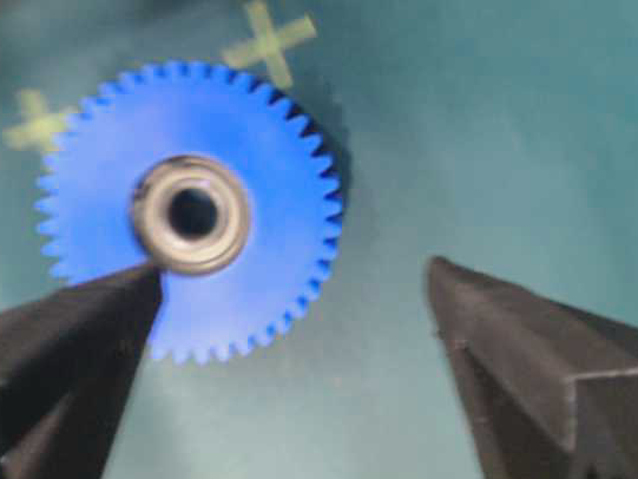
the spot at pixel (199, 437) distance to camera (cm) = 24
further back: the spot at pixel (274, 72) or the spot at pixel (15, 399) = spot at pixel (274, 72)
viewer distance to the spot at pixel (431, 8) (cm) = 21
less depth (the spot at pixel (615, 345) vs the spot at pixel (70, 155)) = spot at pixel (615, 345)
the spot at pixel (472, 37) camera distance (cm) = 21
